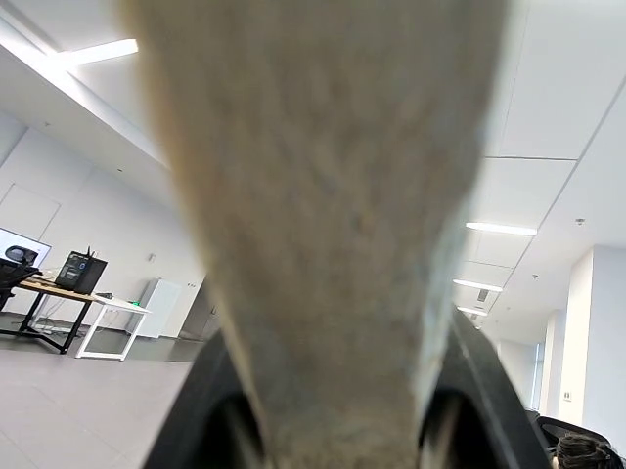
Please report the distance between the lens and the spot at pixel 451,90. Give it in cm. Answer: 4.1
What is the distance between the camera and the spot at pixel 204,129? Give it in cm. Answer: 4.2
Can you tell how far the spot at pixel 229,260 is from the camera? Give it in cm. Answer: 4.9
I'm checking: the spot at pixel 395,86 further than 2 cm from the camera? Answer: yes
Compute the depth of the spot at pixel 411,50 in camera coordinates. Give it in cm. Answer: 3.9
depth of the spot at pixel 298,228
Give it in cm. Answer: 4.7
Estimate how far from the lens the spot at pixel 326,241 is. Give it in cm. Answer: 4.8
